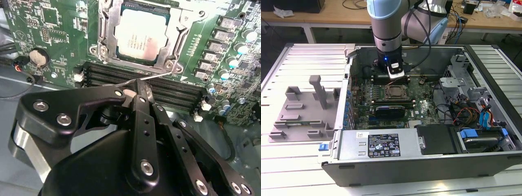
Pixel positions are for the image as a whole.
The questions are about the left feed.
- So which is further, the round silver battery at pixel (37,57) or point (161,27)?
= round silver battery at pixel (37,57)
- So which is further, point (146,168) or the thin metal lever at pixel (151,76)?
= thin metal lever at pixel (151,76)
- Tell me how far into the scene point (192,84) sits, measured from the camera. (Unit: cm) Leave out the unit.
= 18.5
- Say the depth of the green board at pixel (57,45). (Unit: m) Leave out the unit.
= 0.181
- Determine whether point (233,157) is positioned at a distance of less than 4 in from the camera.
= no
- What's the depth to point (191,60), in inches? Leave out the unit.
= 6.6
